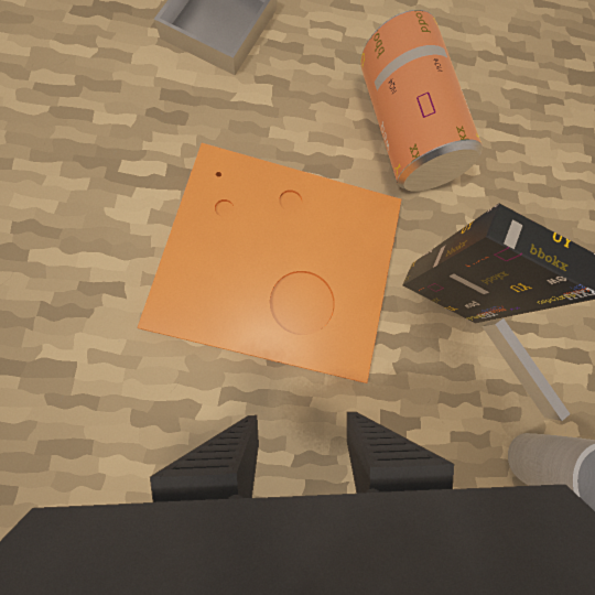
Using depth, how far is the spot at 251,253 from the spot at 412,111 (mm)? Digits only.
160
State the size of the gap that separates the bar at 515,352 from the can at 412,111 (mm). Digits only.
124
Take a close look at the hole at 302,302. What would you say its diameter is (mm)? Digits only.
50
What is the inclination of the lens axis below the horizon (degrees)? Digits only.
78
